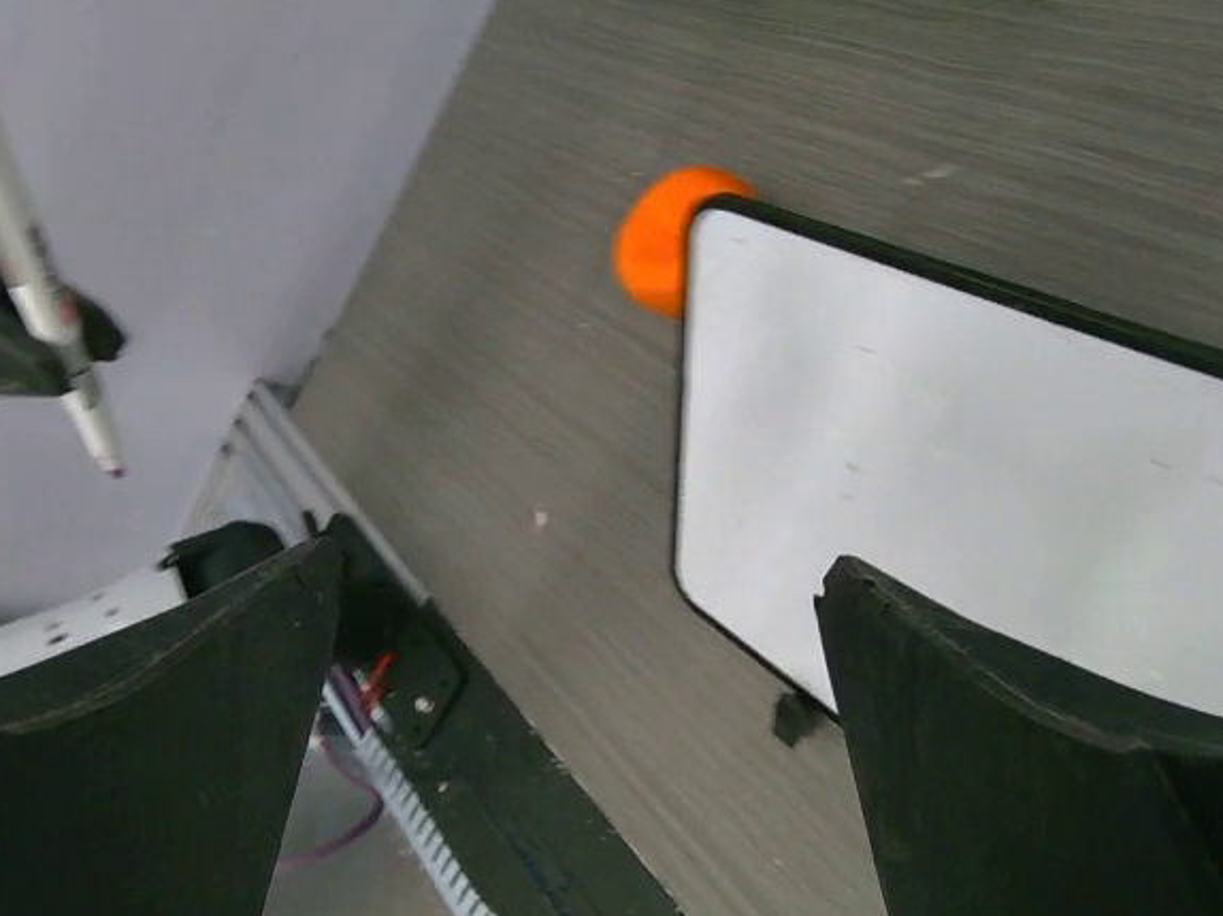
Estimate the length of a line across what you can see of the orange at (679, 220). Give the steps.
Physical span ≈ 7.6 cm
Edges: (634, 298), (709, 169)
Span in the image = √((709 − 634)² + (298 − 169)²) = 149 px
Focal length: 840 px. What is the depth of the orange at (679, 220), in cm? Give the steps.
Distance = focal length × physical span ÷ span in the image = 840 × 7.6 ÷ 149 = 42.8 cm
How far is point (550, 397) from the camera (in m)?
0.541
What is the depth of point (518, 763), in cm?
50.1
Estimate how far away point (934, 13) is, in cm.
41.8
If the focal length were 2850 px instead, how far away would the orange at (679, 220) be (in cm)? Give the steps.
Distance = focal length × physical span ÷ span in the image = 2850 × 7.6 ÷ 149 = 145.4 cm
